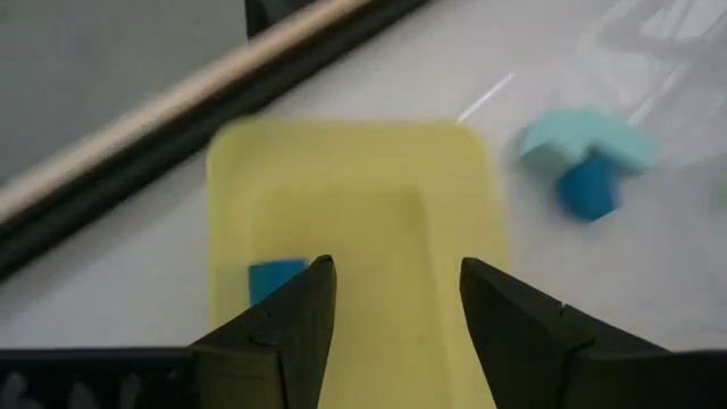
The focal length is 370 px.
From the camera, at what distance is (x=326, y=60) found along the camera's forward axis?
242 millimetres

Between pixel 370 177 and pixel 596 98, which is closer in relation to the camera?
pixel 370 177

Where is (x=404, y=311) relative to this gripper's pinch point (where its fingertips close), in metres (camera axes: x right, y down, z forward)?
(0.013, 0.043, 0.110)

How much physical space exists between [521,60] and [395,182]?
5.77 inches

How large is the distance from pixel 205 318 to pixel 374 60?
195 mm

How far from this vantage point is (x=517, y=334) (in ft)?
0.242

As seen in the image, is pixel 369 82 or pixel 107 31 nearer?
pixel 369 82

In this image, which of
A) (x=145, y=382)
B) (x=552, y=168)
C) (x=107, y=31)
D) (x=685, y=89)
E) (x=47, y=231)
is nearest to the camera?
(x=145, y=382)

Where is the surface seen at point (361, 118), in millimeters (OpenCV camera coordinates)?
(-3, -59, 242)

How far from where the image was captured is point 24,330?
0.181 metres

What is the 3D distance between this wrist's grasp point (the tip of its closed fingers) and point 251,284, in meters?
0.098

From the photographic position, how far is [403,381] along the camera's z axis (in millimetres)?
210

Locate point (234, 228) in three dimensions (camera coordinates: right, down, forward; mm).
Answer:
(-72, 12, 201)

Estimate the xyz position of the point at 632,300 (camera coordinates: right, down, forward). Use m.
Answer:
(0.184, 0.064, 0.252)

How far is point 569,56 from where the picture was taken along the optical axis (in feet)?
0.955

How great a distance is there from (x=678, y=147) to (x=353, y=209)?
272 millimetres

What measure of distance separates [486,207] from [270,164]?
0.467ft

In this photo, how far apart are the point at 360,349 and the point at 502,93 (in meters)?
0.204

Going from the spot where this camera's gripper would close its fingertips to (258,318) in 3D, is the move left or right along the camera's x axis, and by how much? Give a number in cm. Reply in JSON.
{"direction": "left", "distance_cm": 3.0}

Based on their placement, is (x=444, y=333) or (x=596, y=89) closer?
(x=444, y=333)

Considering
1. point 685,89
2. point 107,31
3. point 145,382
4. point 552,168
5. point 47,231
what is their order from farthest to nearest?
point 107,31 → point 685,89 → point 552,168 → point 47,231 → point 145,382

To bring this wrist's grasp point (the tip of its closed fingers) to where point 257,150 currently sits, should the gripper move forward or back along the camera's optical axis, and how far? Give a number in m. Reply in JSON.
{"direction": "forward", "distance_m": 0.066}

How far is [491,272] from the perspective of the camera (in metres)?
0.093

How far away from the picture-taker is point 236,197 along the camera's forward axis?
0.202m

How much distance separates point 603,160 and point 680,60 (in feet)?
0.545

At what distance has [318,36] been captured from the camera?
9.44 inches

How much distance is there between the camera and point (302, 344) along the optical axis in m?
0.070
